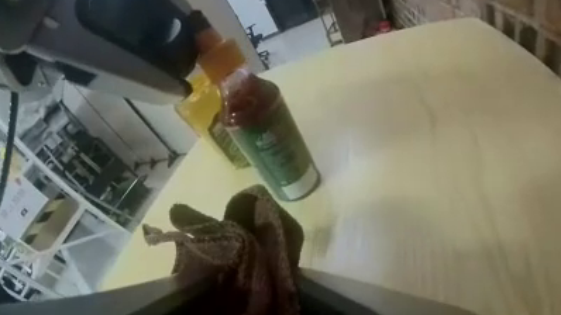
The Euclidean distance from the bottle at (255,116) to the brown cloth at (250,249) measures 9 cm.
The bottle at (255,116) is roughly 5 cm across.
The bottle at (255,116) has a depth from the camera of 15 cm.
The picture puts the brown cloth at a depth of 9 cm.
